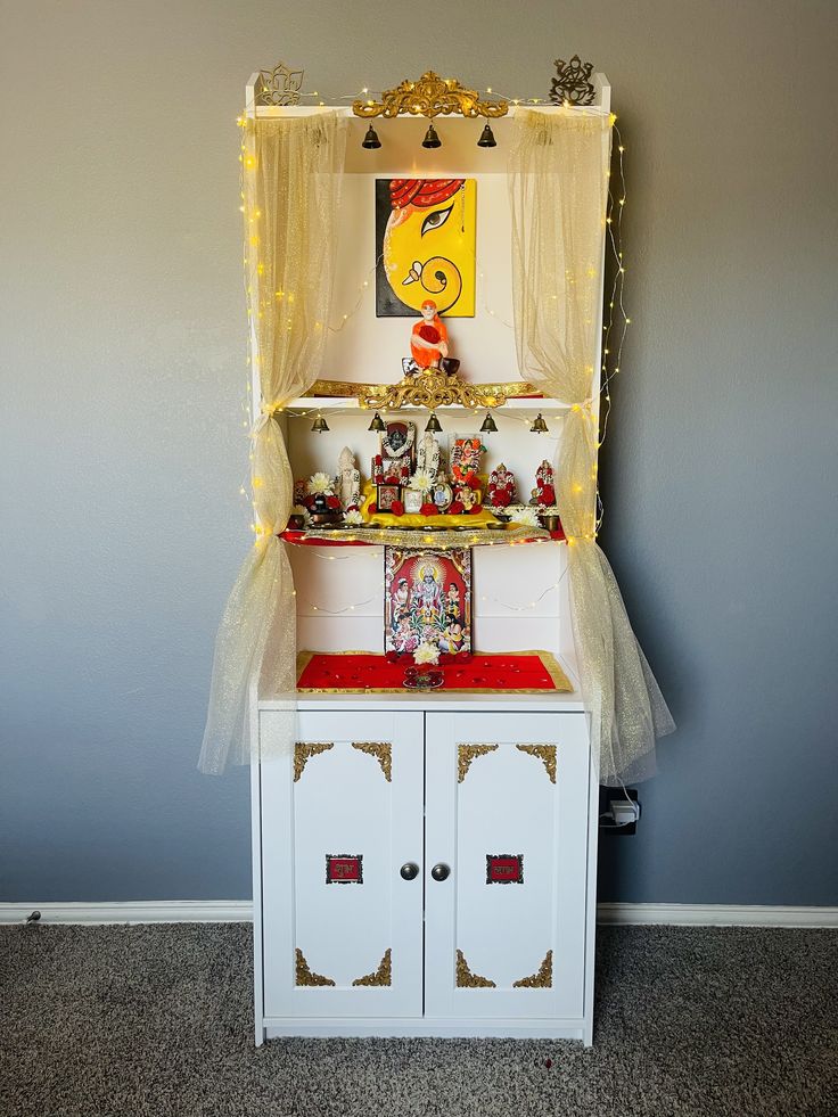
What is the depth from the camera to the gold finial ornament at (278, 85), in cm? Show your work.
Edge pixels: (254, 85), (302, 85)
Actual size across the view ≈ 13.2 cm
Size in the image = 302 - 254 = 48 px
Focal length ≈ 820 px
Depth = focal length * actual size / size in the image = 820 * 13.2 / 48 = 225.5 cm
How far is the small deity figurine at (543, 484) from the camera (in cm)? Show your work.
Edge pixels: (544, 460), (544, 508)
Actual size across the view ≈ 13.9 cm
Size in the image = 508 - 460 = 48 px
Depth = focal length * actual size / size in the image = 820 * 13.9 / 48 = 237.5 cm
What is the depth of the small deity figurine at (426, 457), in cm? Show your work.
Edge pixels: (431, 433), (430, 482)
Actual size across the view ≈ 14.2 cm
Size in the image = sqrt((431 - 430)^2 + (482 - 433)^2) = 49 px
Depth = focal length * actual size / size in the image = 820 * 14.2 / 49 = 237.6 cm
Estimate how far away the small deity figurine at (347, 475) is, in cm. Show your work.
Edge pixels: (348, 447), (348, 511)
Actual size across the view ≈ 18.4 cm
Size in the image = 511 - 447 = 64 px
Depth = focal length * actual size / size in the image = 820 * 18.4 / 64 = 235.7 cm
